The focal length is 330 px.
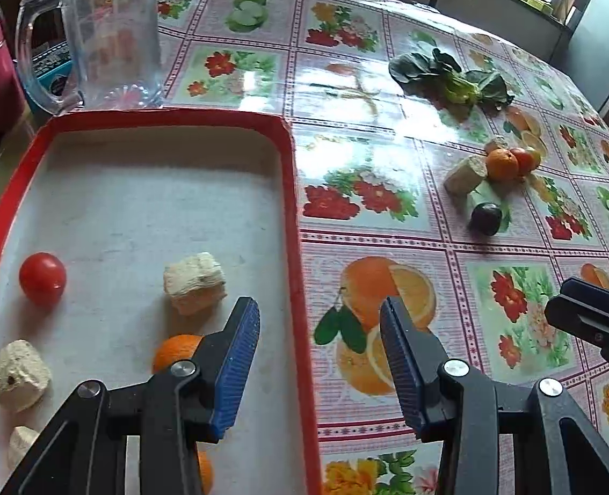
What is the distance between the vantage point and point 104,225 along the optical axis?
0.193 metres

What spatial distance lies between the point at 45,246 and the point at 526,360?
344 millimetres

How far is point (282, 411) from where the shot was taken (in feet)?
0.515

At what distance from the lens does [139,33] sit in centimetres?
18.9

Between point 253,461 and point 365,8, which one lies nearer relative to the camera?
point 253,461

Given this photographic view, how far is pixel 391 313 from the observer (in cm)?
10.7

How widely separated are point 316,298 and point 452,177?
15.7 centimetres

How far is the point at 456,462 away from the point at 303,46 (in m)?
0.395

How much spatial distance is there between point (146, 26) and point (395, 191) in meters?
0.238

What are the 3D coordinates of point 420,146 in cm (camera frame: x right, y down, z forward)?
(11.0, -9.5, 28.9)

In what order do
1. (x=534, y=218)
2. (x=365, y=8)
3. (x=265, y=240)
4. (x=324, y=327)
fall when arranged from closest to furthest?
(x=324, y=327) → (x=265, y=240) → (x=534, y=218) → (x=365, y=8)

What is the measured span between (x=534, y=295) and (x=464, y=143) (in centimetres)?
17.4

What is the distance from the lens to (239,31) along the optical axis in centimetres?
32.2

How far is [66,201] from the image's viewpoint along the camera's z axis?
194 millimetres

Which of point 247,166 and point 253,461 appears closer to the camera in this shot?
point 253,461

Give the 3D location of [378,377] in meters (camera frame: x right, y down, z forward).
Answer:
(0.041, 0.074, 0.175)

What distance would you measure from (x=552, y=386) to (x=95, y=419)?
0.113 m

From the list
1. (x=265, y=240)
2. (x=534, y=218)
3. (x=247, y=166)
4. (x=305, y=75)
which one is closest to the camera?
(x=265, y=240)

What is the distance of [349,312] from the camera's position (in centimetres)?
19.4

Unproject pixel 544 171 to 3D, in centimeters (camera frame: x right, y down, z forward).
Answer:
(29.2, -8.7, 31.8)

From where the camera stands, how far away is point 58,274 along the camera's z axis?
15.2cm

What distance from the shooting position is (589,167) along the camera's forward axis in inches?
13.48

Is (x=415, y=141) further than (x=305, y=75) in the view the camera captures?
No
